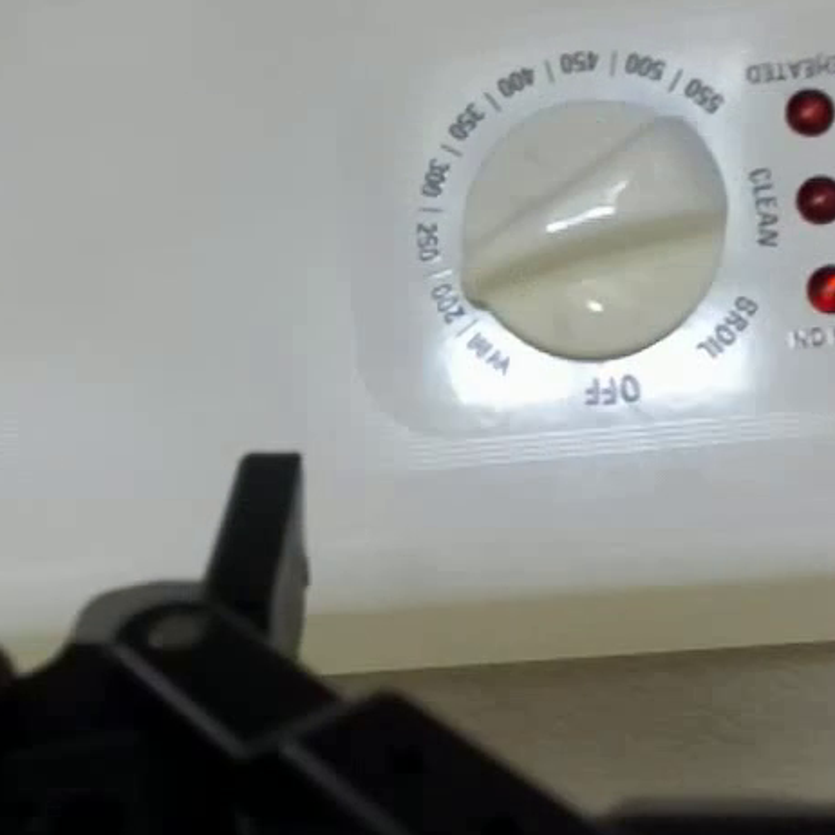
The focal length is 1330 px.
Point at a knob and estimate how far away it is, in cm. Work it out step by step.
Pixel: (590, 230)
Edge pixels: (571, 358), (614, 101)
Apparent size = √((614 - 571)² + (358 - 101)²) = 261 px
Physical size ≈ 5.1 cm
Distance = focal length × physical size / apparent size = 1330 × 5.1 / 261 = 26.0 cm
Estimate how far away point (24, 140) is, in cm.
28.0
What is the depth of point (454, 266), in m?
0.266
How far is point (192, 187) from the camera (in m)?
0.275
